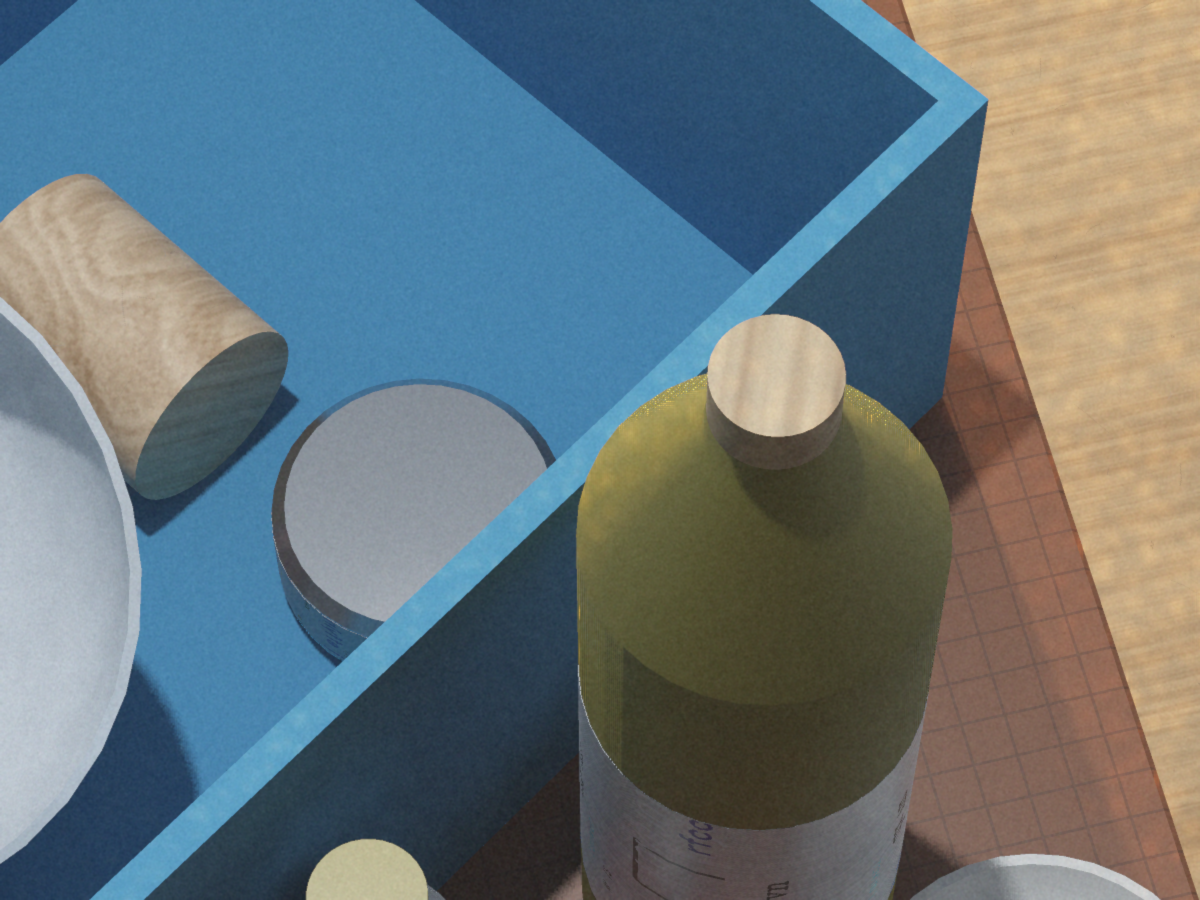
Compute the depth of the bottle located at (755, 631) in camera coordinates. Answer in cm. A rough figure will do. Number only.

94

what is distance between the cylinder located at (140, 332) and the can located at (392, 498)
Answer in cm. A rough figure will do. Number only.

9

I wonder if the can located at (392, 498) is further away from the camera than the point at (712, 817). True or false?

true

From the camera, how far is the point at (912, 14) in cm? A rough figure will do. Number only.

221

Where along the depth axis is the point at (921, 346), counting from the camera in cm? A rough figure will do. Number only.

120

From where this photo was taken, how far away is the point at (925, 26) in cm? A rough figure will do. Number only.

221

